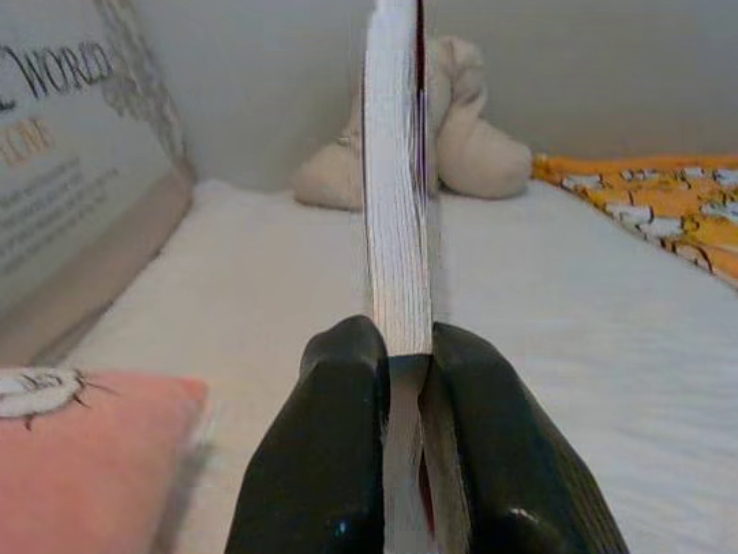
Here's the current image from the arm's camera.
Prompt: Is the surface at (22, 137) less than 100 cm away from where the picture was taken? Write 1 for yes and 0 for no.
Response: 1

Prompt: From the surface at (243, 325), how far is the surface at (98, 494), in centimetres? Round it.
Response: 38 cm

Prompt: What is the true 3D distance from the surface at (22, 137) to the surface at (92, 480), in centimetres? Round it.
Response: 50 cm

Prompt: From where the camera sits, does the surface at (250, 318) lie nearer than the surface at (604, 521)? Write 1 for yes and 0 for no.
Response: 0

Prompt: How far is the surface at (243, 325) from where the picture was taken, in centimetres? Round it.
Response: 64 cm

